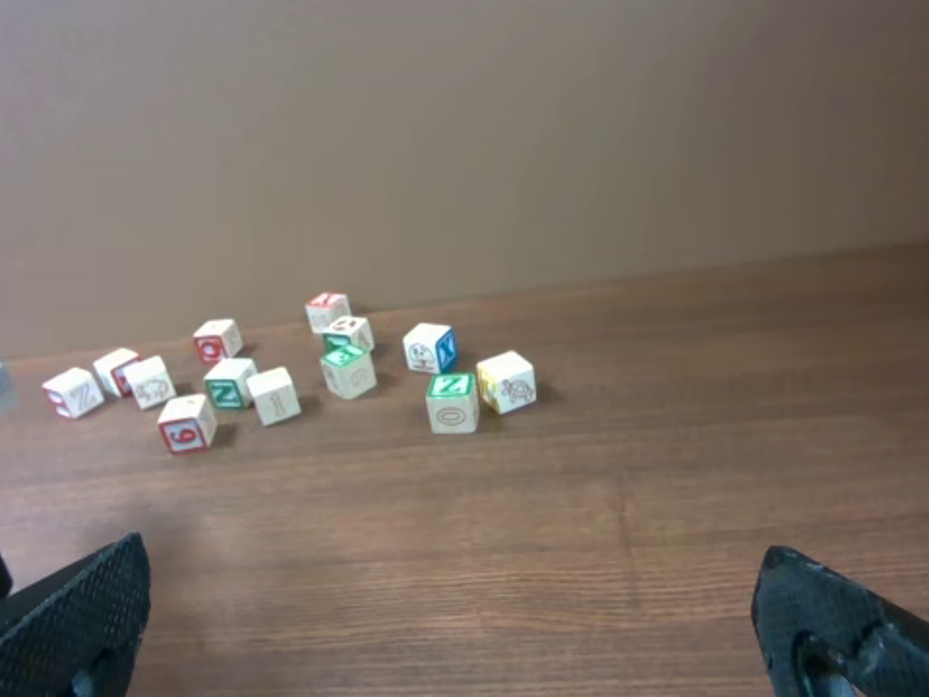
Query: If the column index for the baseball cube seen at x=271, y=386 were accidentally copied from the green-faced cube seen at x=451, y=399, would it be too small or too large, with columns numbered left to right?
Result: Too large
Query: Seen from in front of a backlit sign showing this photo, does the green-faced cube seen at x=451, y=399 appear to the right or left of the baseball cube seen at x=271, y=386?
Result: Right
